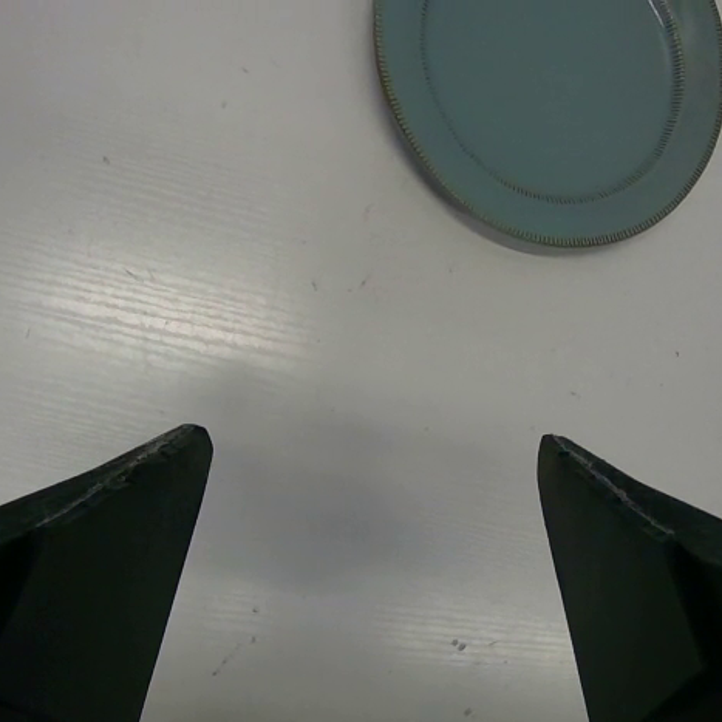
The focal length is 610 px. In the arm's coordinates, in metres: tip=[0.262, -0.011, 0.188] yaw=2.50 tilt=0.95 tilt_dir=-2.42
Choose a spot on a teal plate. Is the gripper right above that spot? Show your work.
Teal plate: pixel (565, 119)
Going straight down, the gripper lands at: (291, 419)
Offset right in the image ~ 0.149 m
Offset up in the image ~ 0.170 m
Image right, in the arm's axes = (cos(yaw), sin(yaw)) = (cos(2.50), sin(2.50)) = (-0.801, 0.598)
Image up, in the arm's axes = (-sin(yaw), cos(yaw)) = (-0.598, -0.801)
Move = offset right * image right + offset up * image up = 0.149 * (-0.801, 0.598) + 0.170 * (-0.598, -0.801) = (-0.221, -0.047) m
New position = tip + move = (0.262, -0.011) + (-0.221, -0.047) = (0.041, -0.058) m
Length of the move = sqrt((-0.221)**2 + (-0.047)**2) = 0.226 m
Lined up (within 0.02 m)? 0.226 >= 0.02, so no
